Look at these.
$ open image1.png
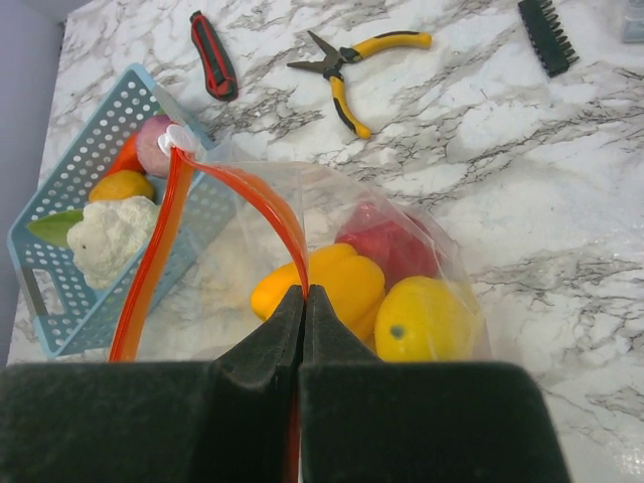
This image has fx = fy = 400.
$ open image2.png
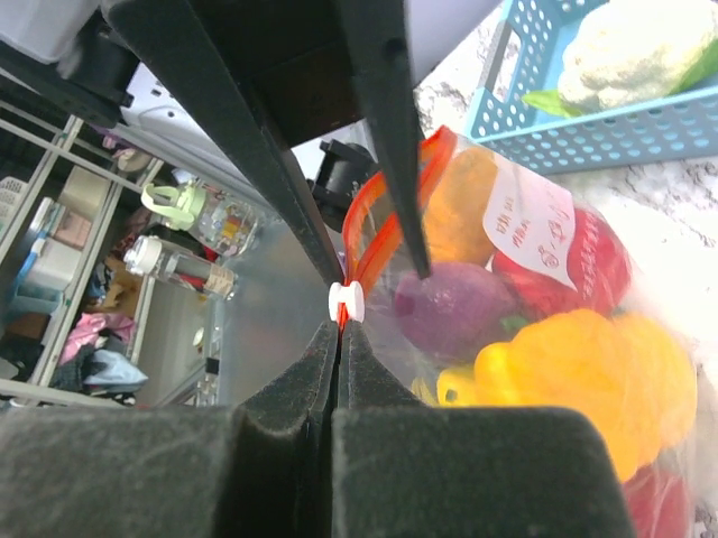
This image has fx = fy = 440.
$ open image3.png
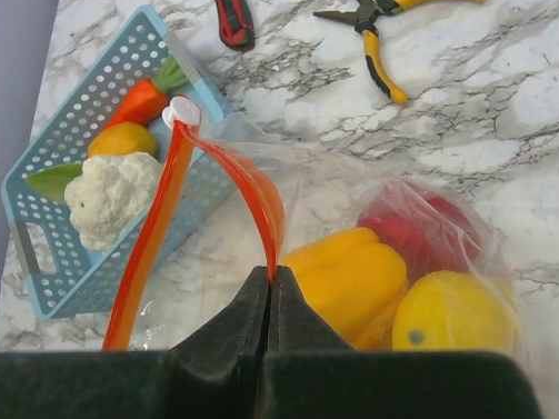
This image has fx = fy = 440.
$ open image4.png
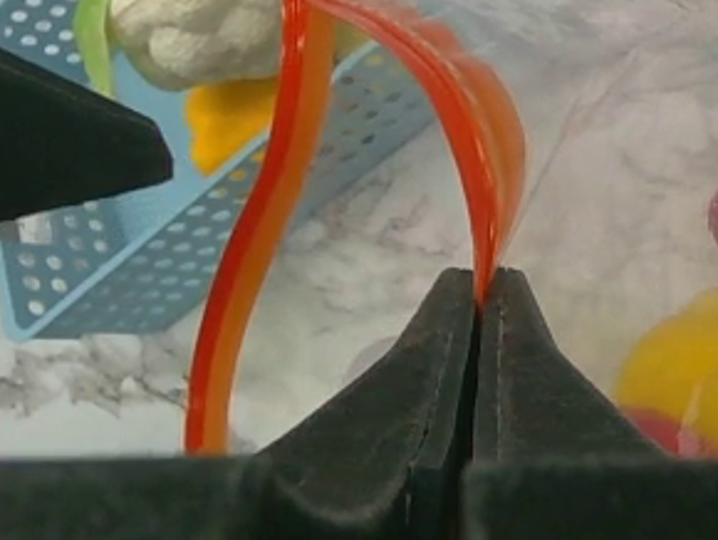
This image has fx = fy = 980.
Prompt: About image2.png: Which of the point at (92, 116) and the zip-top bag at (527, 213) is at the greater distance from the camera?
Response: the point at (92, 116)

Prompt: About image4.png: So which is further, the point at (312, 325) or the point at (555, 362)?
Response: the point at (312, 325)

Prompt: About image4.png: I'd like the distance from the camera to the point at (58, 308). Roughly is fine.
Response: approximately 51 cm

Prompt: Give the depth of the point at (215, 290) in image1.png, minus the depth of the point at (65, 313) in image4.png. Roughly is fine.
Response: -7 cm

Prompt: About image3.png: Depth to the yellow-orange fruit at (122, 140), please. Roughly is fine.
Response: approximately 49 cm

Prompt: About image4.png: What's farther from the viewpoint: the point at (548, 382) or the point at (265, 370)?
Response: the point at (265, 370)

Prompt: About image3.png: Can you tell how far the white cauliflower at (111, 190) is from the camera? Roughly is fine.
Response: approximately 44 cm

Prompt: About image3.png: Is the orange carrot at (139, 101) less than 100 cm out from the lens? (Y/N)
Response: Y

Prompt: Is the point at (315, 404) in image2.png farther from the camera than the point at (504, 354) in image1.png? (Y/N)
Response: N

